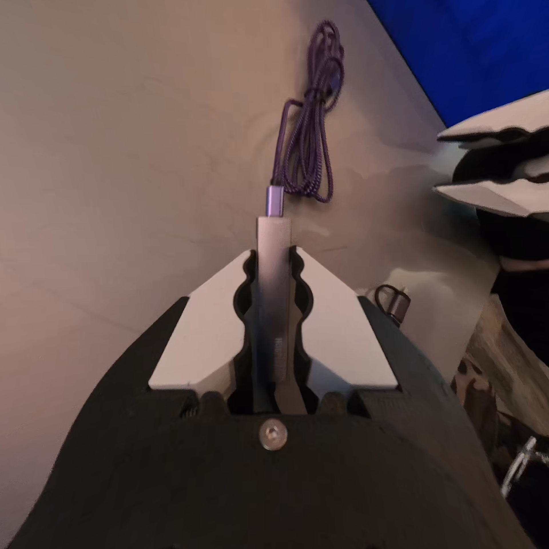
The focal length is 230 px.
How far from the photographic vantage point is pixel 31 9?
132mm

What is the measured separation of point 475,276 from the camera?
0.879ft

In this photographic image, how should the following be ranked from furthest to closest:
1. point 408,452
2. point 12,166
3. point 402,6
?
point 402,6 > point 12,166 > point 408,452

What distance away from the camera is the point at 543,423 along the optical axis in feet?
5.185

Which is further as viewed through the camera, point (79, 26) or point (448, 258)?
point (448, 258)

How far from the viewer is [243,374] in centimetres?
7.3

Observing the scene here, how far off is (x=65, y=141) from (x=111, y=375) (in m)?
0.141

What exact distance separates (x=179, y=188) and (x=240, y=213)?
0.042 m

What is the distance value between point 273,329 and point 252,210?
0.087 m

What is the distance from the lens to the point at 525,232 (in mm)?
236

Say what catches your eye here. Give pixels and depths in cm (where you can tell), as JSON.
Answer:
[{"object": "braided purple cable", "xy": [308, 142]}, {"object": "grey hub", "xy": [274, 267], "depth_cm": 14.2}]

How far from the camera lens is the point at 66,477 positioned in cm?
4.6

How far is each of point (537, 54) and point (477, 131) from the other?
0.163 m

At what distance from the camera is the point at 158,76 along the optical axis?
0.512ft

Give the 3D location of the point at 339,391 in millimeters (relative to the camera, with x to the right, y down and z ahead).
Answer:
(18, 32, 63)

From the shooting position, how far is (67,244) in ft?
0.406

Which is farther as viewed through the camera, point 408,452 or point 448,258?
point 448,258

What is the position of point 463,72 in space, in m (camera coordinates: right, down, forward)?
(0.201, -0.215, 0.245)
